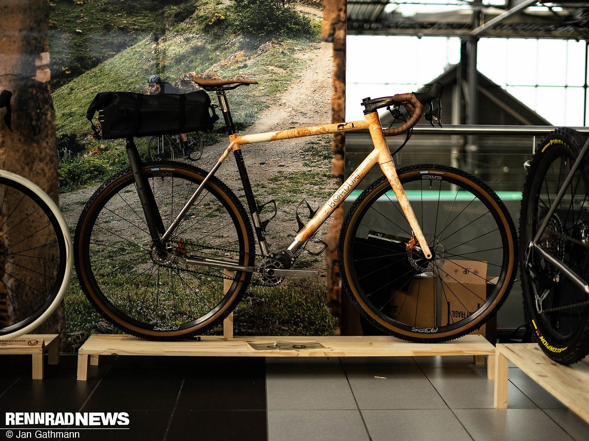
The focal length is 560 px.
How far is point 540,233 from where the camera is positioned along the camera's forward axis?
204 centimetres

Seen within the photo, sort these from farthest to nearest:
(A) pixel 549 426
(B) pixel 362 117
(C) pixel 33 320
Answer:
1. (B) pixel 362 117
2. (C) pixel 33 320
3. (A) pixel 549 426

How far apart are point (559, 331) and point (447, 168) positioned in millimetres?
796

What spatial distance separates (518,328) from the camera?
307 centimetres

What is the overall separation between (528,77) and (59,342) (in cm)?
298

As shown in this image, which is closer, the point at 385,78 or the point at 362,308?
the point at 362,308

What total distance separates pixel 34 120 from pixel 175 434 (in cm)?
173

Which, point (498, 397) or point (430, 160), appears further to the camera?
point (430, 160)

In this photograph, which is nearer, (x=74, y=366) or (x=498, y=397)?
(x=498, y=397)

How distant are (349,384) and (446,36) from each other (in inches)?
79.5

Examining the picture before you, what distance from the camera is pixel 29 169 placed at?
276cm

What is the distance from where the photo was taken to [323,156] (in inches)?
112

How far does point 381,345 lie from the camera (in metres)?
2.44

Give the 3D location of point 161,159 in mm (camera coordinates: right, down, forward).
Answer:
(-670, -308, 2820)

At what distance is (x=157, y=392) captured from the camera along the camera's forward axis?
2299mm

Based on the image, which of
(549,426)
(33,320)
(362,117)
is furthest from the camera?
(362,117)

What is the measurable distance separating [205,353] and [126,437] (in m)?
0.55

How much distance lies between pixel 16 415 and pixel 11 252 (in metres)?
0.96

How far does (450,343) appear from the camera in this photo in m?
2.46

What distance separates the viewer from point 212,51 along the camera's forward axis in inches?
111

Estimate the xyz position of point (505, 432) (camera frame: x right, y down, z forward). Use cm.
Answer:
(73, 73, 192)

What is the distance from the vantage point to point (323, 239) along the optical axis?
2.85 m

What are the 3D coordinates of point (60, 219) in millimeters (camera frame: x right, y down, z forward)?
(-1017, -4, 2426)
